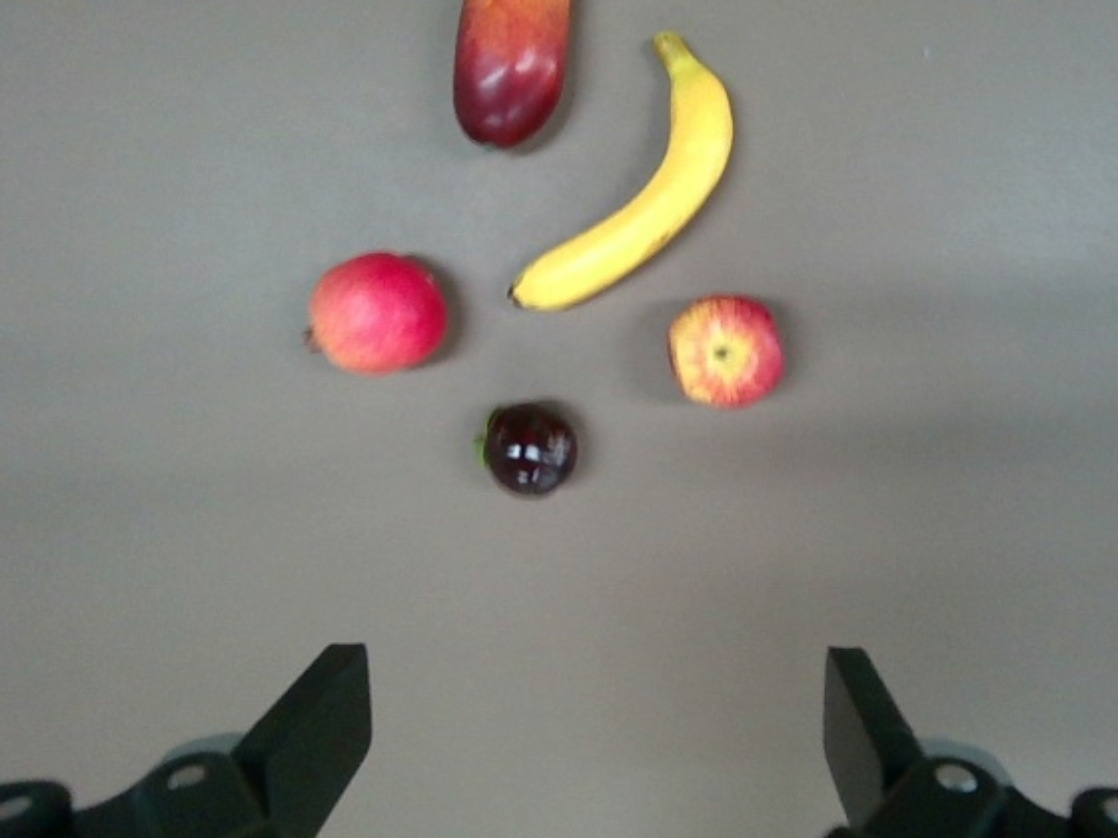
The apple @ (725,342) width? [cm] 6.5 centimeters
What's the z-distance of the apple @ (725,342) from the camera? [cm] 44.9 centimeters
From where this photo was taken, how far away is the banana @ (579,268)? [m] 0.473 meters
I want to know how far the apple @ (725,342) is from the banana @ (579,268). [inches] 4.0 inches
